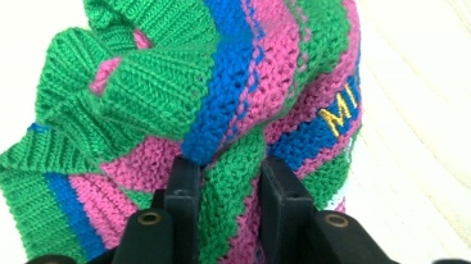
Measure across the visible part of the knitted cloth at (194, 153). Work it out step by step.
Physical span ≈ 12.1 cm
Opposite edges: (4, 153), (349, 153)
Span in the image = 349 - 4 = 345 px
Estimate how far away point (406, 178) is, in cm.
11.6
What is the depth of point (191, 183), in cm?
7.8
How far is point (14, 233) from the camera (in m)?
0.103
